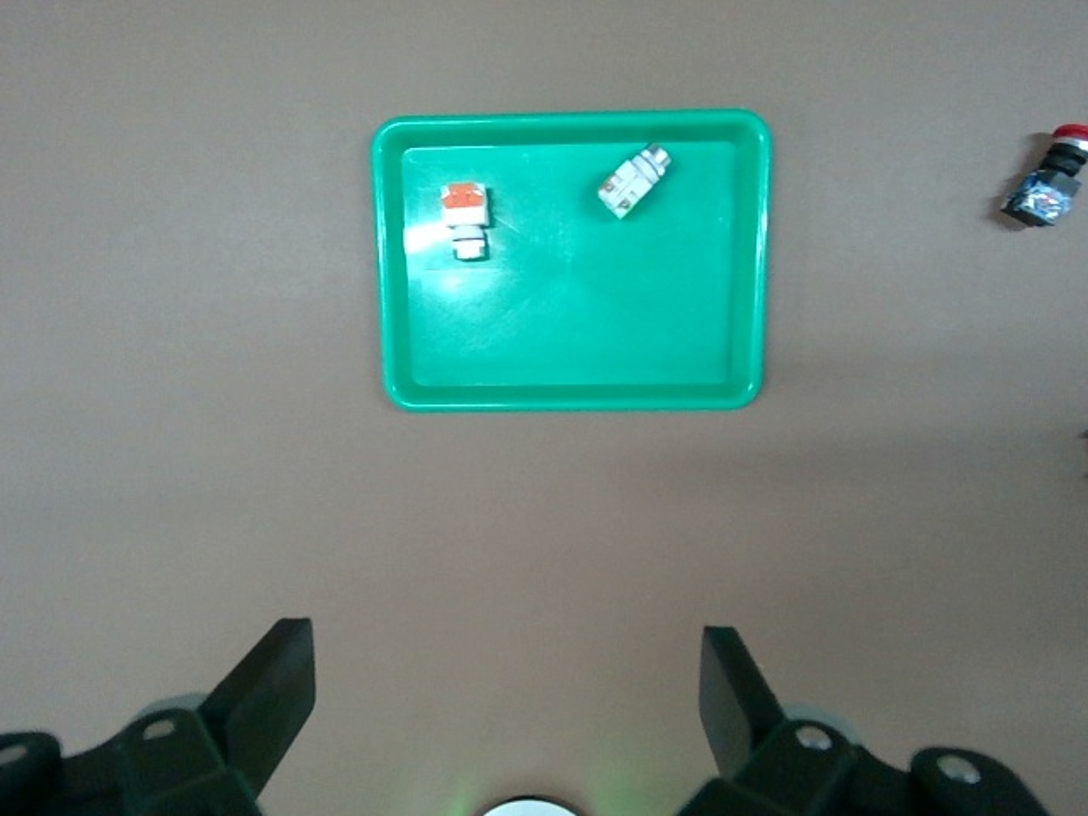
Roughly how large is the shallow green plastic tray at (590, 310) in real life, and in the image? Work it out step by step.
True span ≈ 33.6 cm
Edges: (378, 262), (766, 259)
Span in the image = √((766 − 378)² + (262 − 259)²) = 388 px
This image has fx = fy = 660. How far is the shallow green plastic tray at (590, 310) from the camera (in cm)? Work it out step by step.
Distance from the camera = focal length × true span / span in the image = 660 × 33.6 / 388 = 57.2 cm
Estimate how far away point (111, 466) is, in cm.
63.7
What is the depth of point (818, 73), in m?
0.556
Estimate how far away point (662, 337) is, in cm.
59.9
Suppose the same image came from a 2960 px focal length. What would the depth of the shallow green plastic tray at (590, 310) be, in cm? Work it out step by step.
Distance from the camera = focal length × true span / span in the image = 2960 × 33.6 / 388 = 256.3 cm
